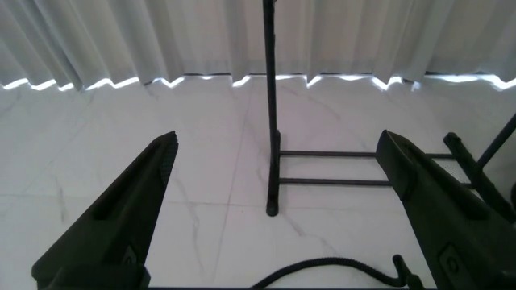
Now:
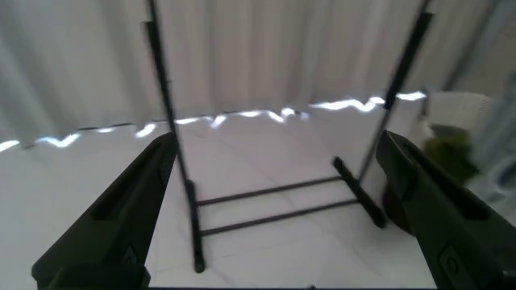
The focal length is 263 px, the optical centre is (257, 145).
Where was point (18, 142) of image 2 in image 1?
[138, 80]
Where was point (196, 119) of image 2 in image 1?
[291, 76]
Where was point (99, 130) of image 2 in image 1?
[202, 77]
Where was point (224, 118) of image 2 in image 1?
[320, 78]
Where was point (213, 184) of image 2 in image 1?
[299, 138]
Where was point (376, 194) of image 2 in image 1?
[506, 184]
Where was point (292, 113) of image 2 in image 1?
[399, 81]
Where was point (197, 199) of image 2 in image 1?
[281, 148]
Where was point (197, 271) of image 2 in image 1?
[269, 214]
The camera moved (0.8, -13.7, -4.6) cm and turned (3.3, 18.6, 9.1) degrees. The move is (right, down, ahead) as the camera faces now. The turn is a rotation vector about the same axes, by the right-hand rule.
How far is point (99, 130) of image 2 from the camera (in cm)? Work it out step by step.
In image 1: (202, 77)
Lens distortion: small
Corrected for the turn = (202, 77) rotated by (-3.3, -18.6, -9.1) degrees = (94, 103)
Parallax in y = 103 - 130 = -27 px
Pixels from centre = 103 - 145 = -42 px
Depth = (focal length * move down - pixels from centre * move ahead) / parallax = (263 * (-13.7) - (-42) * (-4.6)) / (-27) = (-3603.1 - 193.2) / (-27) = -3796.3 / (-27) = 140.6 cm
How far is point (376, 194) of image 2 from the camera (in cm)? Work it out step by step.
In image 1: (506, 184)
Lens distortion: small
Corrected for the turn = (506, 184) rotated by (-3.3, -18.6, -9.1) degrees = (383, 164)
Parallax in y = 164 - 194 = -30 px
Pixels from centre = 164 - 145 = 19 px
Depth = (focal length * move down - pixels from centre * move ahead) / parallax = (263 * (-13.7) - 19 * (-4.6)) / (-30) = (-3603.1 - (-87.4)) / (-30) = -3515.7 / (-30) = 117.2 cm
